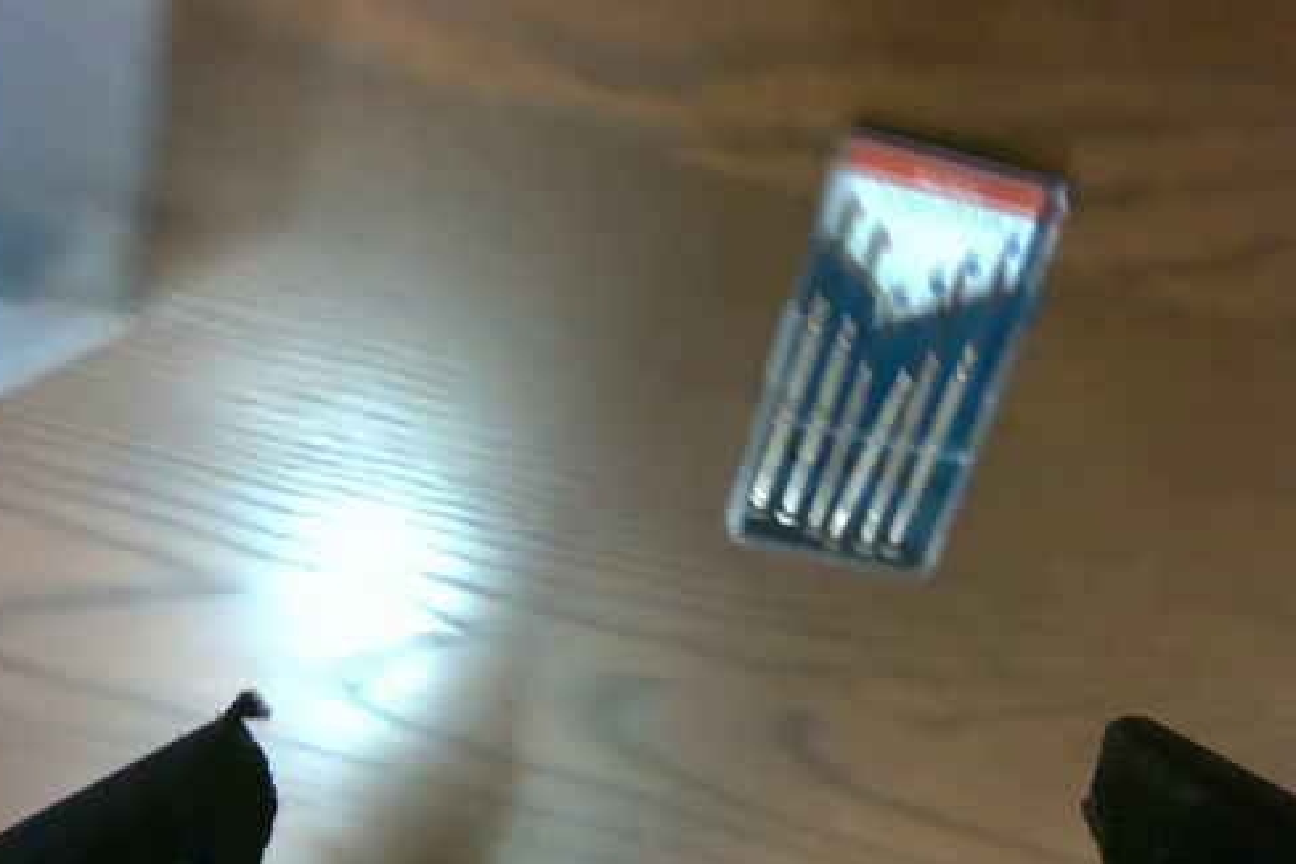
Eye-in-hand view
Physically, the precision screwdriver case seen at (913, 303) is about 13.5 centimeters in length.
To fit around the precision screwdriver case seen at (913, 303), the fingers should spread 7.6 centimeters.
